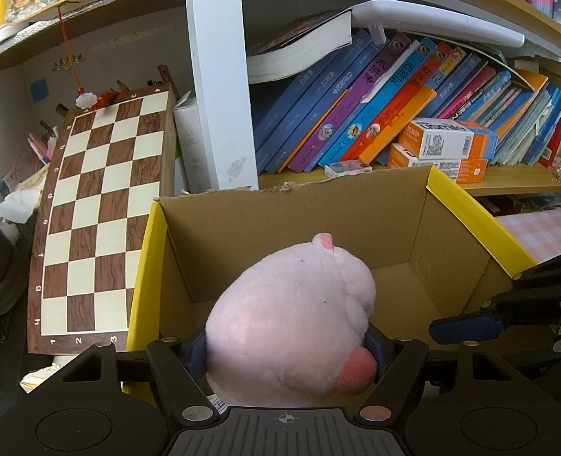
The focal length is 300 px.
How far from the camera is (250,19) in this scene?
0.424 meters

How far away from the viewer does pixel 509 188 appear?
0.380 meters

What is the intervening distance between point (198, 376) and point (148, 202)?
0.588 ft

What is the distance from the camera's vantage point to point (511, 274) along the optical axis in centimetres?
15.8

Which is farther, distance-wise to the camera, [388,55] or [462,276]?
[388,55]

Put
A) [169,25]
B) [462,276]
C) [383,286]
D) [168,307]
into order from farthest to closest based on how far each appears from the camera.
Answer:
[169,25] > [383,286] > [462,276] > [168,307]

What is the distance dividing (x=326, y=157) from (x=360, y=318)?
0.294 metres

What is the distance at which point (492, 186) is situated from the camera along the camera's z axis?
37.7cm

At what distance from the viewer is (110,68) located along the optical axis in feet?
1.402

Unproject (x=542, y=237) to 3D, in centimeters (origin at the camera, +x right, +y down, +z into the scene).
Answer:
(40.0, 0.5, 33.6)

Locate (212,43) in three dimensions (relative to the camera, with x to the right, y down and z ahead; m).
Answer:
(-0.056, -0.151, 0.210)

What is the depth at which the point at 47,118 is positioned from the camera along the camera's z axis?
438mm

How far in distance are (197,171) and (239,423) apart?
335 mm

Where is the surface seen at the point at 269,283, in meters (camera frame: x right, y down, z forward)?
(-0.005, 0.022, 0.118)

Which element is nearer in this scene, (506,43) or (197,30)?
(197,30)

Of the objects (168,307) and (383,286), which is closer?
(168,307)

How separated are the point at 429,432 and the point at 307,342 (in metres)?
0.059

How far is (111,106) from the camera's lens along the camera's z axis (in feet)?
0.956

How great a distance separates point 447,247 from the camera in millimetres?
232

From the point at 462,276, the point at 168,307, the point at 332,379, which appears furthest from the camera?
the point at 462,276

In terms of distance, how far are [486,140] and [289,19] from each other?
36.8 cm

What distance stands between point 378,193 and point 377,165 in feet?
0.577

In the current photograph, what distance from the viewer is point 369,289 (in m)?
0.145
